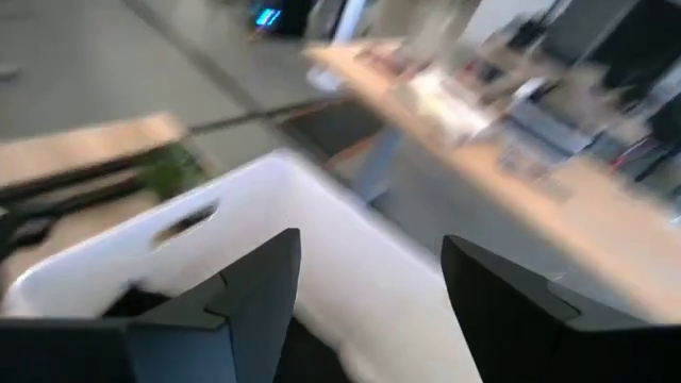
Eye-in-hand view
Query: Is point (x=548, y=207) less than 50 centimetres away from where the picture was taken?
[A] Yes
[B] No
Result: [B]
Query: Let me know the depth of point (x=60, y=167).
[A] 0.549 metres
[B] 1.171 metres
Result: [A]
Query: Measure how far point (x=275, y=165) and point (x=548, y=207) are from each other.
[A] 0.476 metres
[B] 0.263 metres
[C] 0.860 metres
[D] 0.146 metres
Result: [C]
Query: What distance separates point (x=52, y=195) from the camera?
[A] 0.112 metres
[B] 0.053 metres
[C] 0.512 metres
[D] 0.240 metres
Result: [C]
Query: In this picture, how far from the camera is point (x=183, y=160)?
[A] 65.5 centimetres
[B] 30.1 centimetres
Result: [A]
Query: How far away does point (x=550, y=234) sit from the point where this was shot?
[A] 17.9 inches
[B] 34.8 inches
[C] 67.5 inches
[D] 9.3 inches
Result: [B]
